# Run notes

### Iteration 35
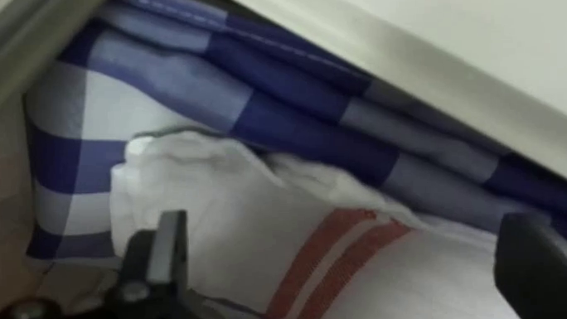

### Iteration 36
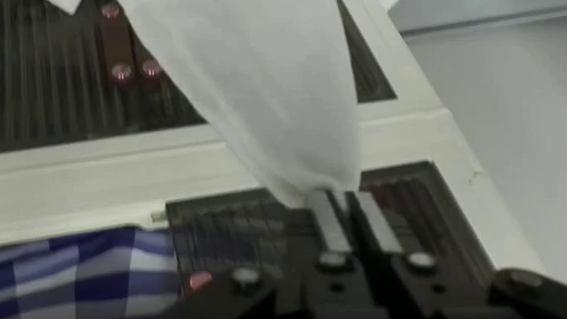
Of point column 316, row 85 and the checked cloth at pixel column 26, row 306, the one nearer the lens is point column 316, row 85.
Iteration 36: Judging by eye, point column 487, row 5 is 1.126 metres from the camera.
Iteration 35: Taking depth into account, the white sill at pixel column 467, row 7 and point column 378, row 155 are 0.045 metres apart.
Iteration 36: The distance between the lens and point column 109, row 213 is 0.394 metres.
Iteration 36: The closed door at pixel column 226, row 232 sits 0.402 metres from the camera.
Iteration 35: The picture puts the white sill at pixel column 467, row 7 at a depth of 0.163 metres.
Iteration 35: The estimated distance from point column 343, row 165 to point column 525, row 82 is 0.051 metres.
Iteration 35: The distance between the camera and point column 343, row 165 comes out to 0.176 metres.
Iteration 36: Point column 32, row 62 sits 0.475 metres from the camera.
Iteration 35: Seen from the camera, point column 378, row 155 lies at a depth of 0.174 metres.
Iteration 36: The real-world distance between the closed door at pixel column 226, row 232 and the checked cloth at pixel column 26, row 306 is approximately 0.152 metres.
